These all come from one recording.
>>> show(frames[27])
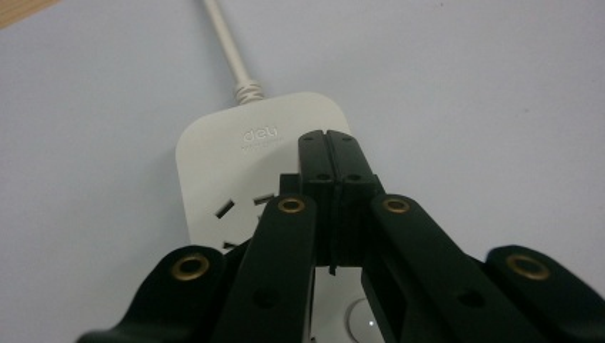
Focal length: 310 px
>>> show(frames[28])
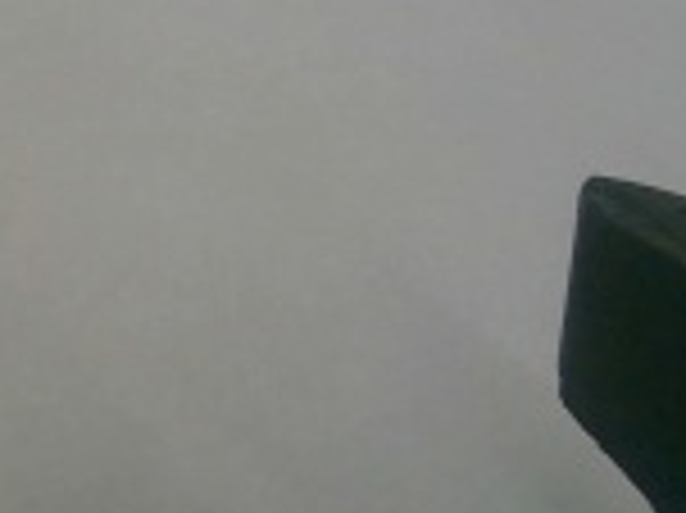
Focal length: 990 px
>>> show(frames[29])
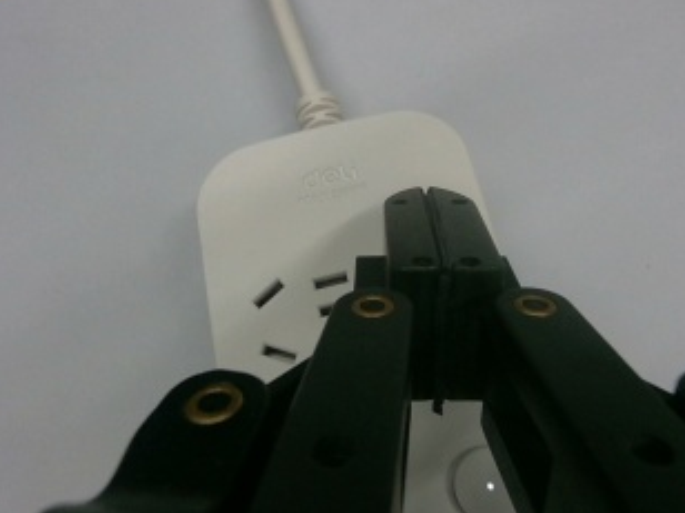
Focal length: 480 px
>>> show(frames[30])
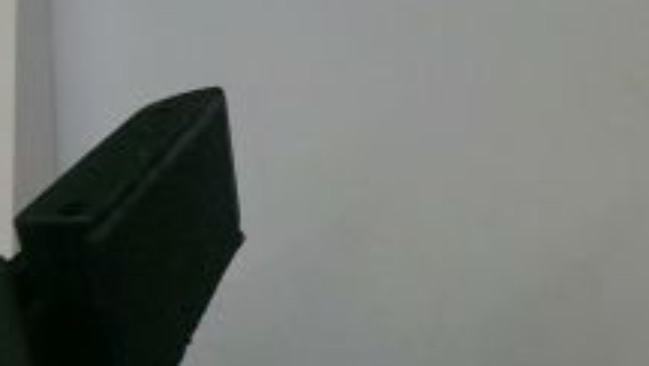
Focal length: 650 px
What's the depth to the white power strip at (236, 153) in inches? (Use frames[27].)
I'd say 4.5 inches.
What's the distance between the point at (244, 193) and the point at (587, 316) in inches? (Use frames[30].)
It's about 4.3 inches.
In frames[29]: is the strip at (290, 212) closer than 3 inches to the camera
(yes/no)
no
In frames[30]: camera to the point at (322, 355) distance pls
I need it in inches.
The depth is 6.7 inches.
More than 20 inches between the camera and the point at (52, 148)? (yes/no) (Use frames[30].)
no
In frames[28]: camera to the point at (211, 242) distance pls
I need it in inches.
6.9 inches.
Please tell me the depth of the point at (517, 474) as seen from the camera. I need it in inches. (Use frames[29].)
The depth is 2.7 inches.
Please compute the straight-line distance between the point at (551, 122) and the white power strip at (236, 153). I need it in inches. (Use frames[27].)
roughly 6.4 inches
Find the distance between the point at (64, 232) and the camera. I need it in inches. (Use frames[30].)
That's 2.9 inches.
